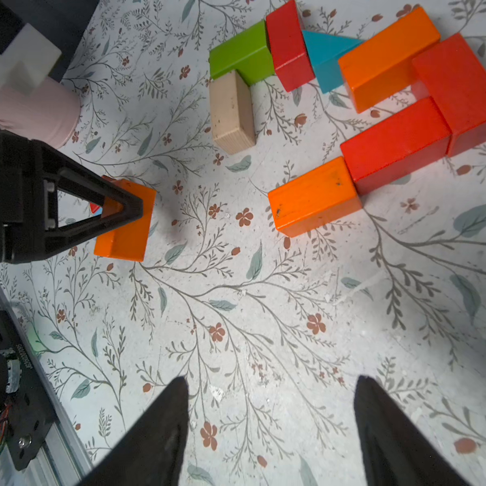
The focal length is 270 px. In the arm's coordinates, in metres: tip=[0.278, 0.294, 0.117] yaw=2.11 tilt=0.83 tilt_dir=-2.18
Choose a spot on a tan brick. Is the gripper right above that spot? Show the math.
Tan brick: pixel (232, 111)
Spot straight below the gripper: (341, 358)
Gap right in the image ≈ -0.073 m
Gap up in the image ≈ 0.185 m
Image right, in the arm's axes = (cos(yaw), sin(yaw)) = (cos(2.11), sin(2.11)) = (-0.513, 0.858)
Image up, in the arm's axes = (-sin(yaw), cos(yaw)) = (-0.858, -0.513)
Move = gap right × image right + gap up × image up = -0.073 × (-0.513, 0.858) + 0.185 × (-0.858, -0.513) = (-0.121, -0.158) m
New position = tip + move = (0.278, 0.294) + (-0.121, -0.158) = (0.157, 0.136) m
Distance to move = √((-0.121)² + (-0.158)²) = 0.199 m
Lined up (within 0.02 m)? 0.199 ≥ 0.02, so no
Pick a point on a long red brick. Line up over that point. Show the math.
Long red brick: pixel (396, 145)
Spot straight below the gripper: (341, 358)
Gap right in the image ≈ 0.049 m
Gap up in the image ≈ 0.122 m
Image right, in the arm's axes = (cos(yaw), sin(yaw)) = (cos(2.11), sin(2.11)) = (-0.513, 0.858)
Image up, in the arm's axes = (-sin(yaw), cos(yaw)) = (-0.858, -0.513)
Move = gap right × image right + gap up × image up = 0.049 × (-0.513, 0.858) + 0.122 × (-0.858, -0.513) = (-0.130, -0.021) m
New position = tip + move = (0.278, 0.294) + (-0.130, -0.021) = (0.148, 0.273) m
Distance to move = √((-0.130)² + (-0.021)²) = 0.132 m
Lined up already (within 0.02 m)? 0.132 ≥ 0.02, so no
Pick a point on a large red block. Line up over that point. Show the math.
Large red block: pixel (459, 93)
Spot straight below the gripper: (341, 358)
Gap right in the image ≈ 0.086 m
Gap up in the image ≈ 0.144 m
Image right, in the arm's axes = (cos(yaw), sin(yaw)) = (cos(2.11), sin(2.11)) = (-0.513, 0.858)
Image up, in the arm's axes = (-sin(yaw), cos(yaw)) = (-0.858, -0.513)
Move = gap right × image right + gap up × image up = 0.086 × (-0.513, 0.858) + 0.144 × (-0.858, -0.513) = (-0.168, 0.000) m
New position = tip + move = (0.278, 0.294) + (-0.168, 0.000) = (0.110, 0.294) m
Distance to move = √((-0.168)² + 0.000²) = 0.168 m
Lined up already (within 0.02 m)? 0.168 ≥ 0.02, so no
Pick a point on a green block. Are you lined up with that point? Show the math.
Green block: pixel (241, 52)
Spot straight below the gripper: (341, 358)
Gap right in the image ≈ -0.066 m
Gap up in the image ≈ 0.239 m
Image right, in the arm's axes = (cos(yaw), sin(yaw)) = (cos(2.11), sin(2.11)) = (-0.513, 0.858)
Image up, in the arm's axes = (-sin(yaw), cos(yaw)) = (-0.858, -0.513)
Move = gap right × image right + gap up × image up = -0.066 × (-0.513, 0.858) + 0.239 × (-0.858, -0.513) = (-0.171, -0.179) m
New position = tip + move = (0.278, 0.294) + (-0.171, -0.179) = (0.107, 0.115) m
Distance to move = √((-0.171)² + (-0.179)²) = 0.248 m
Lined up (within 0.02 m)? 0.248 ≥ 0.02, so no
